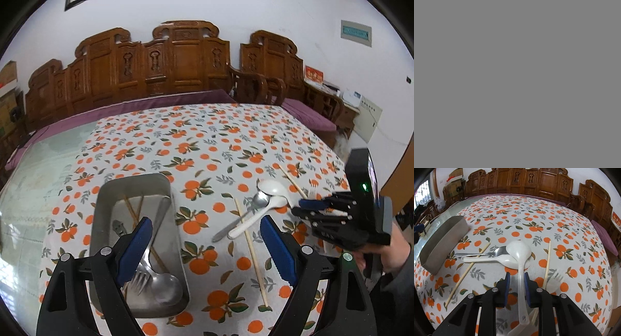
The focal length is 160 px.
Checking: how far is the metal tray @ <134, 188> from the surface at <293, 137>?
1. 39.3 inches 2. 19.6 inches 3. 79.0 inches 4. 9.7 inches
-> 2. 19.6 inches
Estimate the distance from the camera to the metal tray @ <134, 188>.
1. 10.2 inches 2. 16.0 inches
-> 1. 10.2 inches
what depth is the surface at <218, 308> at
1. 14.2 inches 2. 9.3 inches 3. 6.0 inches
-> 3. 6.0 inches
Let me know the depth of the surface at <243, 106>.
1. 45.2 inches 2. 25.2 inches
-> 2. 25.2 inches
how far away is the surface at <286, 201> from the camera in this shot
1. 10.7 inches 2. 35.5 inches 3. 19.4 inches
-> 1. 10.7 inches
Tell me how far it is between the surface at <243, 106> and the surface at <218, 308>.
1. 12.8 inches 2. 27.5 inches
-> 2. 27.5 inches
